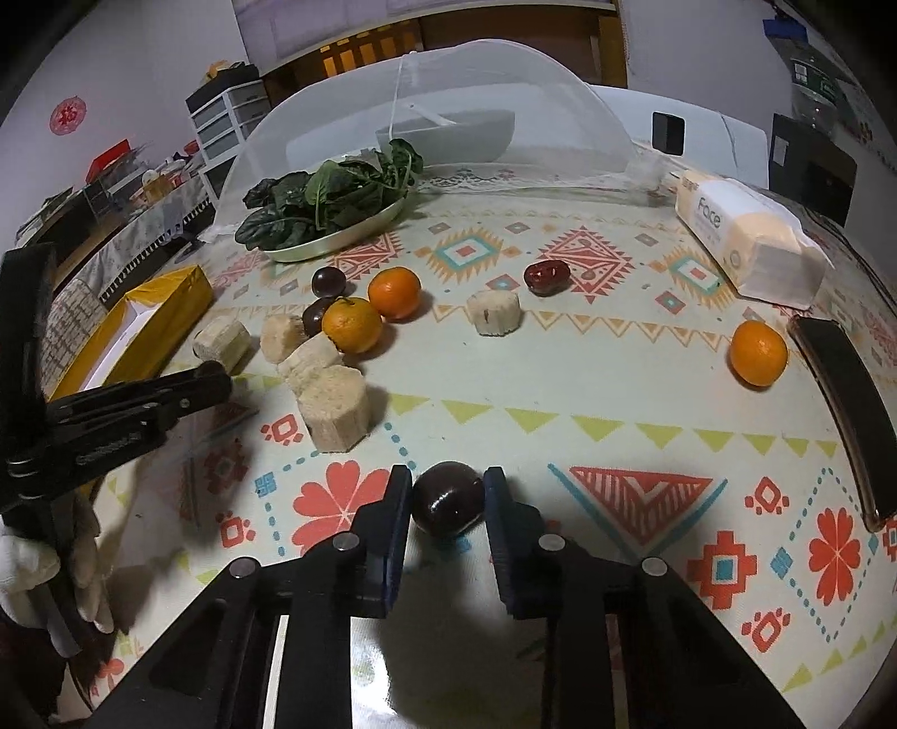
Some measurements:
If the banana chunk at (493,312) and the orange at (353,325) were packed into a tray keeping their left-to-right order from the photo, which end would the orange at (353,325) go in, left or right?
Left
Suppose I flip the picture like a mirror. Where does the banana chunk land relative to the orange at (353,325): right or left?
Left
